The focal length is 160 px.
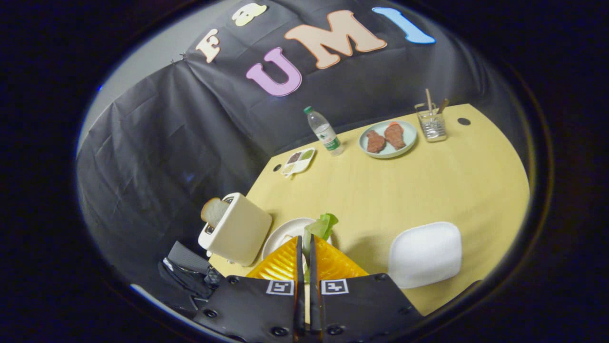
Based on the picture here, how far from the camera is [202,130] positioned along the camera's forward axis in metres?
0.855

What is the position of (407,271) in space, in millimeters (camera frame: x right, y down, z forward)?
(175, 192, 184)

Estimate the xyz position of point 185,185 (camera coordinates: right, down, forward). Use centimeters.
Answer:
(-77.3, 5.7, 75.5)

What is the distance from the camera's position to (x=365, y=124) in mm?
738

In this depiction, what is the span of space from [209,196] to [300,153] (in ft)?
2.226

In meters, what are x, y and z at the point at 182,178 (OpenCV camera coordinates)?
(-0.792, 0.005, 0.741)

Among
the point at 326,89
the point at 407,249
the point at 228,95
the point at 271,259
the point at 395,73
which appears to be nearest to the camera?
the point at 271,259

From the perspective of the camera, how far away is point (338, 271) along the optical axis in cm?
8.3

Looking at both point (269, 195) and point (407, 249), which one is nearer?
point (407, 249)

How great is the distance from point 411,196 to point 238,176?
1018 mm

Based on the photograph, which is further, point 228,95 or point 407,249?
point 228,95

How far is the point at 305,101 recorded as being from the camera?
74.5 cm

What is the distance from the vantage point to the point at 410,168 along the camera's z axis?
37.0 centimetres

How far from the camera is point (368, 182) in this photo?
0.420 metres

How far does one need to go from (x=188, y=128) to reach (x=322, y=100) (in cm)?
89.3

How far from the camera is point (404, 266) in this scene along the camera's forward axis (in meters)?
0.198

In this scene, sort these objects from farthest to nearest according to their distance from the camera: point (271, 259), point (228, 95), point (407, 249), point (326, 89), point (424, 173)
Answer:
point (228, 95) → point (326, 89) → point (424, 173) → point (407, 249) → point (271, 259)

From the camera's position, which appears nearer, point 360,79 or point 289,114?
point 360,79

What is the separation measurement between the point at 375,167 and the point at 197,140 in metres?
1.058

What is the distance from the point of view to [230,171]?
98.3cm

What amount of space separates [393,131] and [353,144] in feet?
0.615

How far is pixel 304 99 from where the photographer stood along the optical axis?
74.1 cm

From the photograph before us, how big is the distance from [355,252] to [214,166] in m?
1.000
